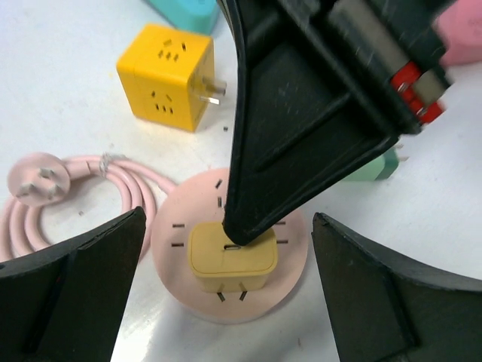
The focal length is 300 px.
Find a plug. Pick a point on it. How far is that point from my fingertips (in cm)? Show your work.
Where the fingertips would meet: at (228, 218), depth ≈ 14.9 cm
Plug: at (166, 67), depth ≈ 21.8 cm
Forward = object depth − fingertip depth = 21.8 − 14.9 = 6.9 cm
Right of the fingertips ≈ -4.8 cm
Down from the fingertips ≈ -10.3 cm
Straight-line distance = √(forward² + right² + down²) = √(6.9² + (-4.8)² + (-10.3)²) = 13.3 cm
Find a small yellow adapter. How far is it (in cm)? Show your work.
Pixel: (224, 267)
Edge pixels: (188, 257), (277, 257)
Apparent span = 277 − 188 = 89 px
Real span ≈ 4.2 cm
Distance from the camera = focal length × real span ÷ apparent span = 300 × 4.2 ÷ 89 = 14.2 cm
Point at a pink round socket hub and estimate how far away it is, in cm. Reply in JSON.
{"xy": [196, 201], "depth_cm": 19.8}
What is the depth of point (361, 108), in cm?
10.5
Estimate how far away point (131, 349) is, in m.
0.177
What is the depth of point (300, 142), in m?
0.119
